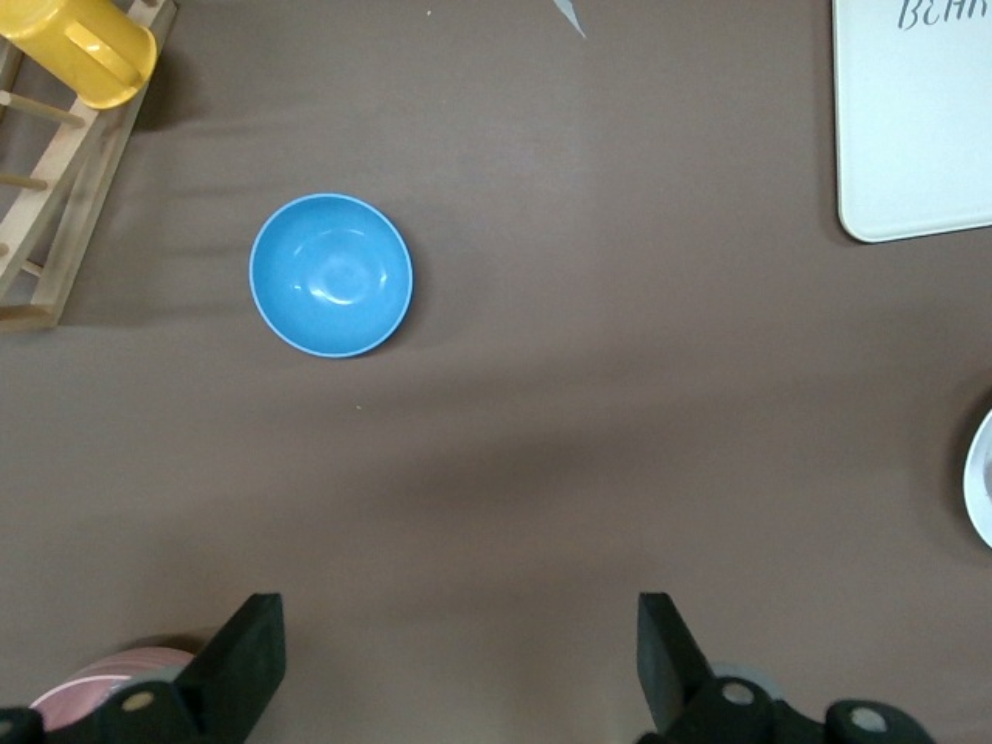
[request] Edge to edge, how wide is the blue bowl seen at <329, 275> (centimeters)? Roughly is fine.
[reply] About 14 cm across.
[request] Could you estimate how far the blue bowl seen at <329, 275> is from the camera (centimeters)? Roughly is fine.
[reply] It's roughly 54 cm from the lens.
